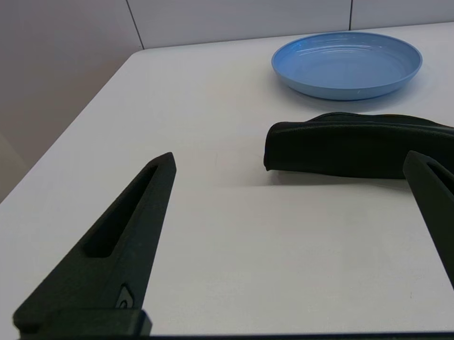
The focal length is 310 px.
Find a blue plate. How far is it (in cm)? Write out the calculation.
Location: (344, 65)
Opposite edges: (273, 66), (420, 66)
Apparent size = 420 - 273 = 147 px
Real size ≈ 19.5 cm
Distance = focal length · real size / apparent size = 310 · 19.5 / 147 = 41.1 cm
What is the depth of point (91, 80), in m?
0.631
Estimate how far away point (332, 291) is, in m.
0.202
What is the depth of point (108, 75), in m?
0.626
